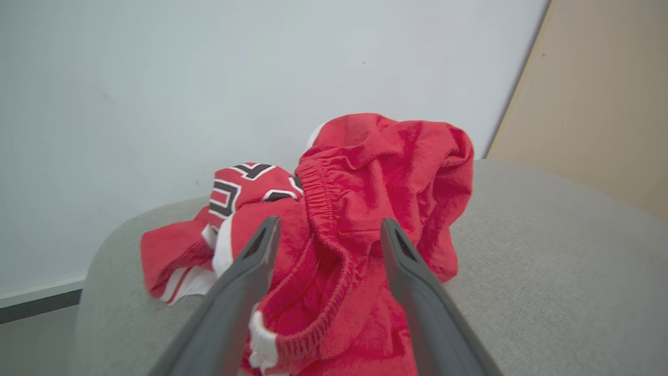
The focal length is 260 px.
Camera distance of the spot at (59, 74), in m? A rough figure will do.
Roughly 0.35m.
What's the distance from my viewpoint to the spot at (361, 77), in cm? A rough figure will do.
Roughly 64cm.
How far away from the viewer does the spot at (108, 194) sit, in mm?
Roughly 459mm.
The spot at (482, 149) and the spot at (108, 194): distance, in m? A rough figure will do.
Roughly 1.35m.
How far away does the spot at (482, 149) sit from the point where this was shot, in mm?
Roughly 1173mm.
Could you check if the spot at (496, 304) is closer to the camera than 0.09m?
No.
